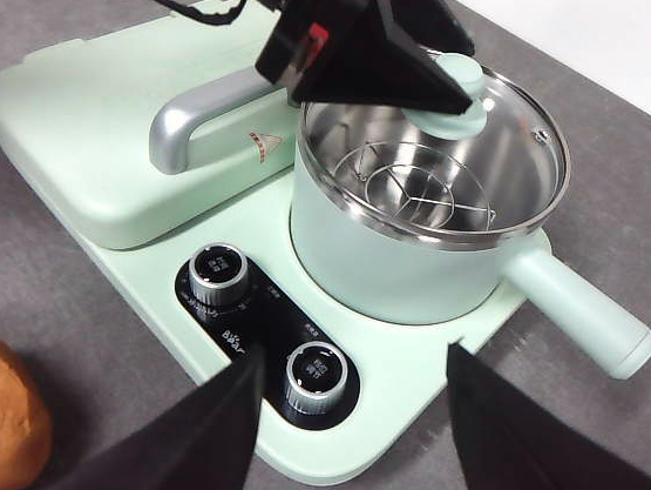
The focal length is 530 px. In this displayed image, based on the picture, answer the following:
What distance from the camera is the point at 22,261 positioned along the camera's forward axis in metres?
0.38

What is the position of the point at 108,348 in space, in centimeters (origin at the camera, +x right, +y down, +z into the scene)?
(-14.0, 6.7, 35.3)

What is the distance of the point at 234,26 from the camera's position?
0.44m

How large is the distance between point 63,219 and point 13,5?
14.36 inches

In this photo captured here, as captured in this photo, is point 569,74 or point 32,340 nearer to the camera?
point 32,340

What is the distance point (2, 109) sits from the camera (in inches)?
13.97

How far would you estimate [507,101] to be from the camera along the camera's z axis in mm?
327

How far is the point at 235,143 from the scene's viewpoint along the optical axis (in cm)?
35.2

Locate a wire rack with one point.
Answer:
(415,185)

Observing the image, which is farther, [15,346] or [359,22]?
[15,346]

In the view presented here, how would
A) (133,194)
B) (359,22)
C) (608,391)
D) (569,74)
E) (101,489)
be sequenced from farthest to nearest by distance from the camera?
(569,74) > (608,391) > (133,194) > (359,22) > (101,489)

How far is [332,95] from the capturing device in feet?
0.86

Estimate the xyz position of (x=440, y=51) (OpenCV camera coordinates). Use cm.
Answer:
(6.9, -11.7, 31.4)

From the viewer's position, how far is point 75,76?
37.8cm

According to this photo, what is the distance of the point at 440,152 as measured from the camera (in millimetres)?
361

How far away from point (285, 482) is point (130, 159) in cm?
21.6

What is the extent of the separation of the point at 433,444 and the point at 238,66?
0.996ft

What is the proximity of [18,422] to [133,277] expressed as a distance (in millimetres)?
92
